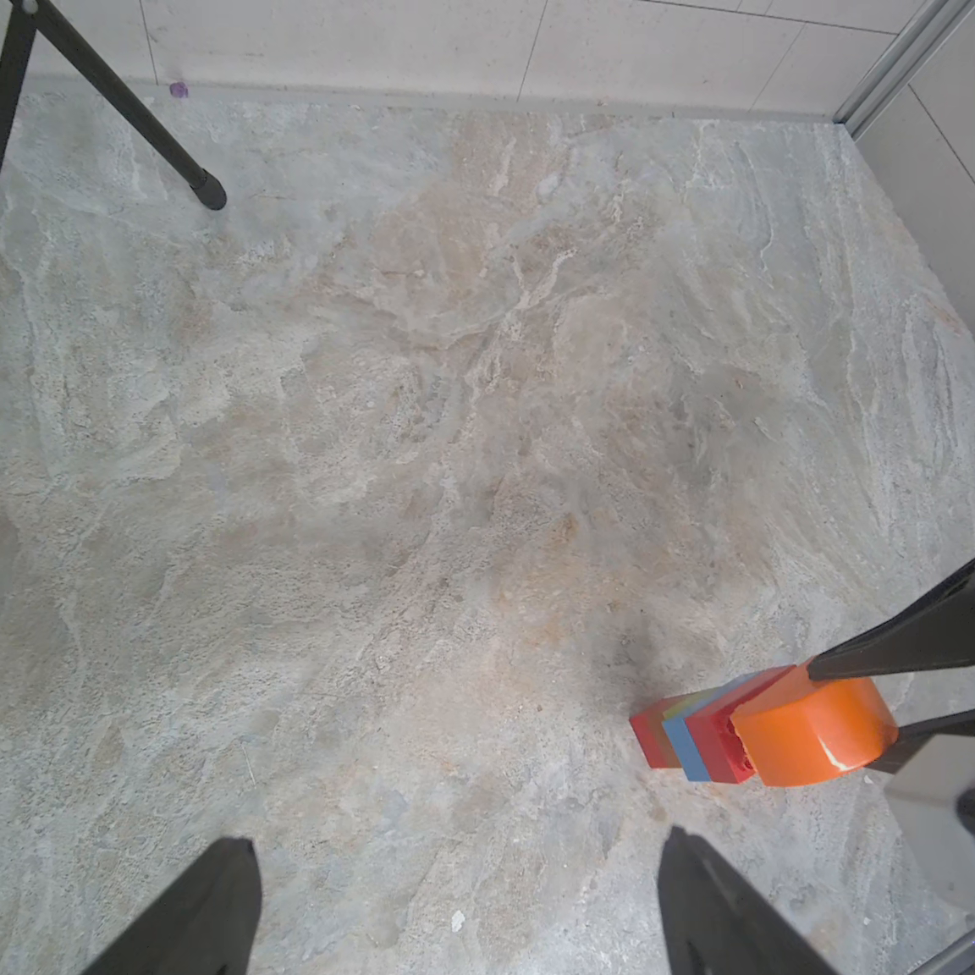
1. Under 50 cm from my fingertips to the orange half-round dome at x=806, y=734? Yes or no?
yes
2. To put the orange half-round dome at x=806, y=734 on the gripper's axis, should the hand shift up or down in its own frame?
down
